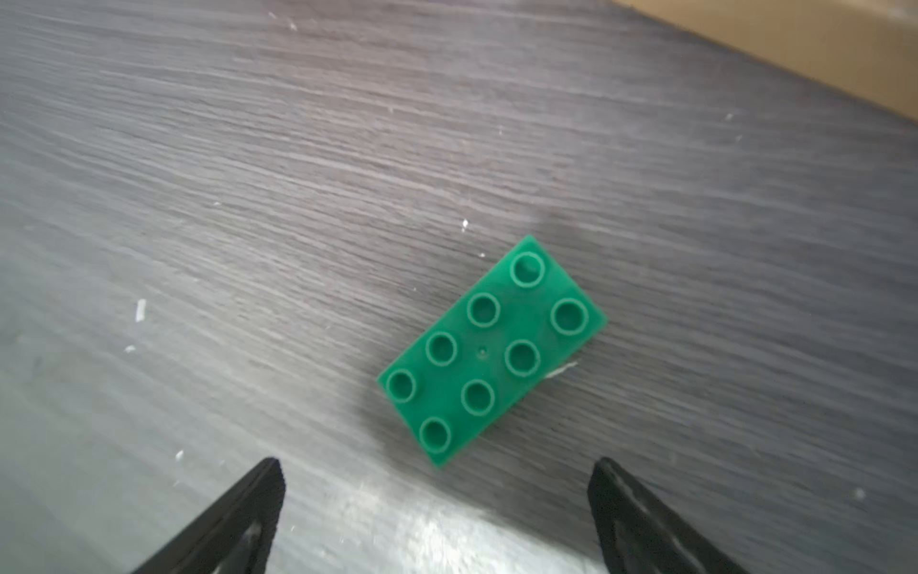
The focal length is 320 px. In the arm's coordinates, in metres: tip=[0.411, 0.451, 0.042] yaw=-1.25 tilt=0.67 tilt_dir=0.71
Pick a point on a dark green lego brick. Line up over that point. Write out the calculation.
Dark green lego brick: pixel (521, 321)
Going straight down, the gripper lands at: (459, 452)
Gap right in the picture ~ 0.024 m
Gap up in the picture ~ 0.041 m
Picture right, in the arm's axes = (cos(yaw), sin(yaw)) = (cos(-1.25), sin(-1.25)) = (0.315, -0.949)
Picture up, in the arm's axes = (-sin(yaw), cos(yaw)) = (0.949, 0.315)
Move = gap right * picture right + gap up * picture up = 0.024 * (0.315, -0.949) + 0.041 * (0.949, 0.315) = (0.046, -0.010) m
New position = tip + move = (0.411, 0.451) + (0.046, -0.010) = (0.457, 0.441) m
Distance to move = sqrt(0.046**2 + (-0.010)**2) = 0.047 m
Lined up already (within 0.02 m)? 0.047 >= 0.02, so no
